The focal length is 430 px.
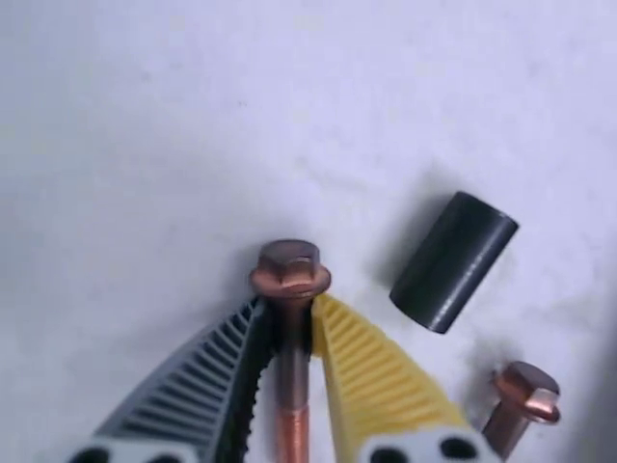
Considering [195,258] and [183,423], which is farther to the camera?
[195,258]

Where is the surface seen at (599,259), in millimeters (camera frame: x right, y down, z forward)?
(100, 9, 151)

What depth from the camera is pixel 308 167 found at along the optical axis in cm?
13.4

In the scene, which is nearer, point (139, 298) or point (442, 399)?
point (442, 399)

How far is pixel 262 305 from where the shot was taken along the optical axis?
12.1 cm

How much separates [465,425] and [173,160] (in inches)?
4.01

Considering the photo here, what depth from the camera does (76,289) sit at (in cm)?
13.7

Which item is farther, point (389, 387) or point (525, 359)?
point (525, 359)

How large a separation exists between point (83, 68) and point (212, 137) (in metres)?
0.039

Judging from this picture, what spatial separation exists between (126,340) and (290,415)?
58mm

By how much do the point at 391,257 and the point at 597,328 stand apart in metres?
0.082

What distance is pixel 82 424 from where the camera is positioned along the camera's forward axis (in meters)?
0.149

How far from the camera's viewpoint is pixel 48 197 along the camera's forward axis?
0.424 ft

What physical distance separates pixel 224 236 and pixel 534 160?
0.103 metres

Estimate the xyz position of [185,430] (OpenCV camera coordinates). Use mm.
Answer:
(-24, 37, 83)

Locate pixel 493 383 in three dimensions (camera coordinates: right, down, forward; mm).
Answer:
(65, 53, 155)

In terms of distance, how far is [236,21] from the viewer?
12.3cm

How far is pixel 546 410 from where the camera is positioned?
0.460 ft

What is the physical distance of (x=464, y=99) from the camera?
134mm

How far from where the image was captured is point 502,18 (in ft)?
0.424
